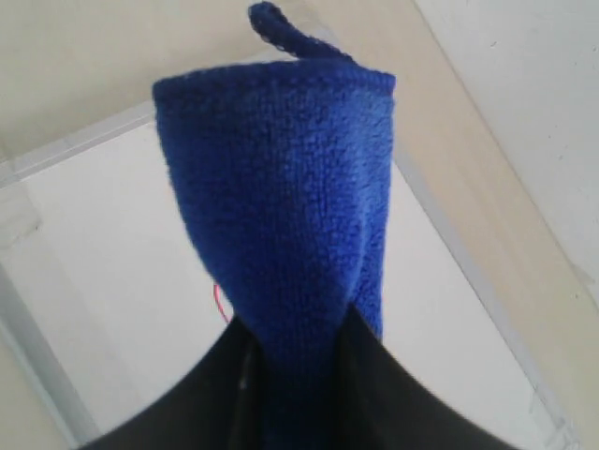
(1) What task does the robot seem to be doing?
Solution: Wiping a whiteboard with a cloth
(2) camera to the point at x=594, y=114 distance pls
Answer in mm. Just the number.
Solution: 346
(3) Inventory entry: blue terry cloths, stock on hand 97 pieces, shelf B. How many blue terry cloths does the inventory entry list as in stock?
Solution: 97 pieces
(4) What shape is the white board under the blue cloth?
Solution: Rectangular
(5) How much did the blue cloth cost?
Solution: I can't tell the cloth's price from the photo.
